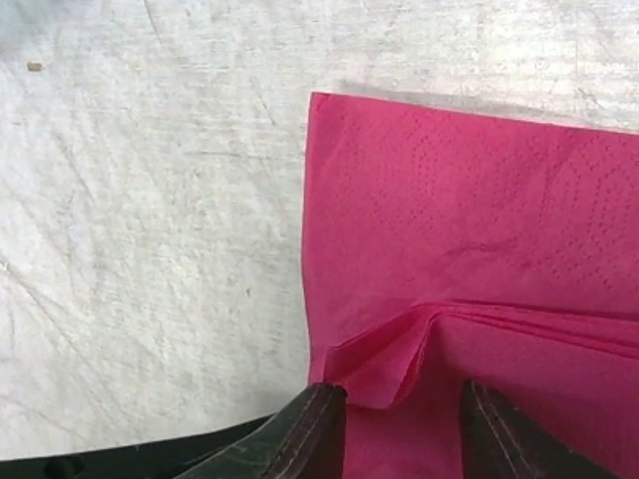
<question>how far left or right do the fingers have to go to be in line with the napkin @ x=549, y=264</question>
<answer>3.8 cm to the right</answer>
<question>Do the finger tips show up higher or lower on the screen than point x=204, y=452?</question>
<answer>higher</answer>
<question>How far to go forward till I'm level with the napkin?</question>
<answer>roughly 2.3 cm</answer>
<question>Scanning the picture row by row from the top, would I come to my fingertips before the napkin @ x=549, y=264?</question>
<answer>no</answer>
